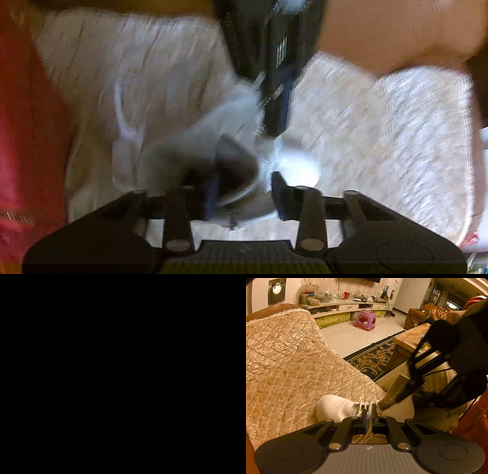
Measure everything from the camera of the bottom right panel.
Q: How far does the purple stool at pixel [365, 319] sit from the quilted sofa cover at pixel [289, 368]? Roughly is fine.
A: about 158cm
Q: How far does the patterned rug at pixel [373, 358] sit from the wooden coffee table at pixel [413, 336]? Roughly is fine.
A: about 57cm
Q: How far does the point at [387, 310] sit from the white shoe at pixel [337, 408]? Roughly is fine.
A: about 298cm
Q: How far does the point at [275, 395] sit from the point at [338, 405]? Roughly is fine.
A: about 24cm
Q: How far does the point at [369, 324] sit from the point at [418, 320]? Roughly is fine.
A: about 108cm
